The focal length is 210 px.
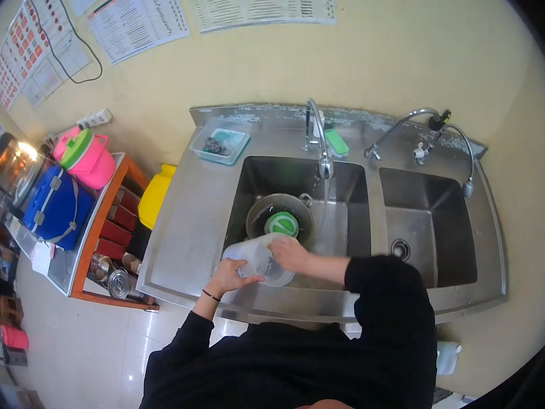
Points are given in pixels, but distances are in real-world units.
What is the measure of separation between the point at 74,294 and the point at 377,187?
1.357 meters

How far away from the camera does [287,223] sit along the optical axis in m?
0.943

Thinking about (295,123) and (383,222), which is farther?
(295,123)

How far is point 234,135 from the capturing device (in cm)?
83.4

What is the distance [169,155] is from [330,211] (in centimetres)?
97.4

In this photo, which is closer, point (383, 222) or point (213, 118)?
point (383, 222)

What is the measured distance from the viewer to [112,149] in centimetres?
109.6

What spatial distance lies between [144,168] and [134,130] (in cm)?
40.6

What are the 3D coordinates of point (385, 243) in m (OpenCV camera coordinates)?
(0.359, 0.121, 0.591)

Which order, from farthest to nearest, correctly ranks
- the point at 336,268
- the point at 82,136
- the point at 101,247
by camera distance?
1. the point at 101,247
2. the point at 82,136
3. the point at 336,268

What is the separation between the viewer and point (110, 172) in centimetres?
79.5

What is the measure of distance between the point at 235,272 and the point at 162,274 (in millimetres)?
303

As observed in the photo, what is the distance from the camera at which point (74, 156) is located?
1.903 feet

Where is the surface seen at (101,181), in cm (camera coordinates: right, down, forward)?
(-78.2, -10.7, 72.6)

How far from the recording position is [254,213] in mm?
918

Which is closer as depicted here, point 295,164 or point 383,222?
point 383,222

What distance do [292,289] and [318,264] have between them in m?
0.150

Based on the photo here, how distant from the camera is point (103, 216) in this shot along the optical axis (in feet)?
2.485

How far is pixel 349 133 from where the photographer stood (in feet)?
2.657

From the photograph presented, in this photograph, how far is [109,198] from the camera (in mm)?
791

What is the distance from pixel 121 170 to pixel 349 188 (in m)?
1.125

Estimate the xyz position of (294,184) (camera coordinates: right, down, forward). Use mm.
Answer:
(96, -89, 920)

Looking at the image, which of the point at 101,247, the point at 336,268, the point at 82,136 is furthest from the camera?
the point at 101,247
